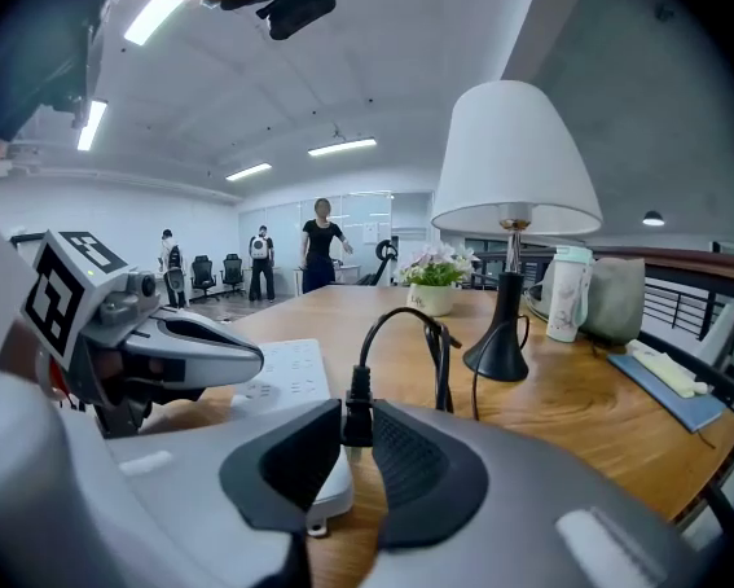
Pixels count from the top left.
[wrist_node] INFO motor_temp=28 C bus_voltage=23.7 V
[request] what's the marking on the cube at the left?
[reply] black and white square fiducial-style markers
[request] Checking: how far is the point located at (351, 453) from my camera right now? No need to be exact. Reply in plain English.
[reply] In this image, the depth of the point located at (351, 453) is roughly 12 cm.
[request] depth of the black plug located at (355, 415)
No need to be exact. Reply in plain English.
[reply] The black plug located at (355, 415) appears at a camera distance of 10 cm.
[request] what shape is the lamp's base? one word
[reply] conical
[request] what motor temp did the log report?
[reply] The log reported a motor temp of 28 C.
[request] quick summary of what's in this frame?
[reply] A gripper holds a black plug above a wooden table with a white power strip, a lamp, flowers and a bottle on it, while people stand in the room behind.
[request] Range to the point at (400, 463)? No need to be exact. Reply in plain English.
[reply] The point at (400, 463) has a depth from the camera of 7 cm.
